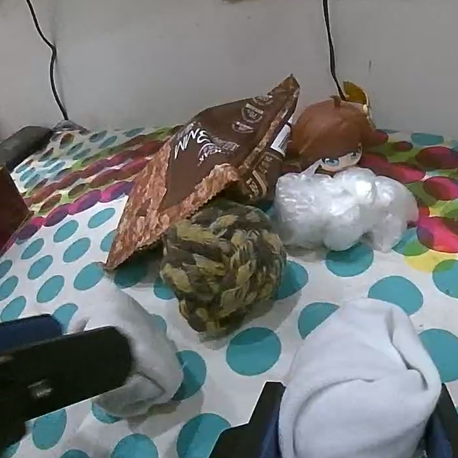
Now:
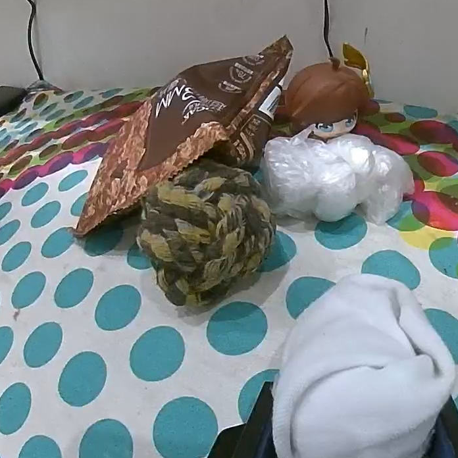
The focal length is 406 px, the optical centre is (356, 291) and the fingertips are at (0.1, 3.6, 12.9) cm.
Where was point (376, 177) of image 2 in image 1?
[380, 207]
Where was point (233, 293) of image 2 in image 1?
[249, 319]
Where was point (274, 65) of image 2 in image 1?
[282, 104]
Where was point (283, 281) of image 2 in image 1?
[296, 307]
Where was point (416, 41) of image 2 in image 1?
[418, 71]
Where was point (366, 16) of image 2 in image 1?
[369, 48]
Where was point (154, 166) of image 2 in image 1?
[175, 205]
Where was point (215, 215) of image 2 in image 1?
[229, 249]
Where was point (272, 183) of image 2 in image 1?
[283, 218]
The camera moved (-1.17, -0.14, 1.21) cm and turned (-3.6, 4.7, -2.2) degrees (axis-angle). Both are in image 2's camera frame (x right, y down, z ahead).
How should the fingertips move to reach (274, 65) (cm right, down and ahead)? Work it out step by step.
In image 1: (282, 104)
Lens distortion: too large to triangulate
Depth ≈ 20.3 cm
Right of the camera ≈ -4.7 cm
Down from the camera ≈ -13.0 cm
From the fingertips = (right, down, depth) - fingertips = (-4.7, -13.0, 20.3) - (0.1, 3.6, 12.9) = (-4.8, -16.6, 7.4) cm
Between the fingers? no
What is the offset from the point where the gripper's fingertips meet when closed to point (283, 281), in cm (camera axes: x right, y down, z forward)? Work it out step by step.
In image 1: (296, 307)
Lens distortion: small
Corrected for the turn = (296, 307) rotated by (3.6, -4.7, 2.2) degrees = (261, 279)
Parallax in x = 261 - 283 = -22 px
Pixels from centre = 261 - 356 = -95 px
Depth = (focal length * move right - pixels from centre * move ahead) / parallax = (406 * (-1.17) - (-95) * 1.21) / (-22) = (-475.02 - (-114.95)) / (-22) = -360.07 / (-22) = 16.4 cm
Right of the camera = (x - centre x) * depth / focal length = (283 - 356) * 16.4 / 406 = -2.9 cm
Down from the camera = (y - centre y) * depth / focal length = (281 - 291) * 16.4 / 406 = -0.4 cm
From the fingertips = (right, down, depth) - fingertips = (-2.9, -0.4, 16.4) - (0.1, 3.6, 12.9) = (-3.0, -4.0, 3.5) cm
Between the fingers? no
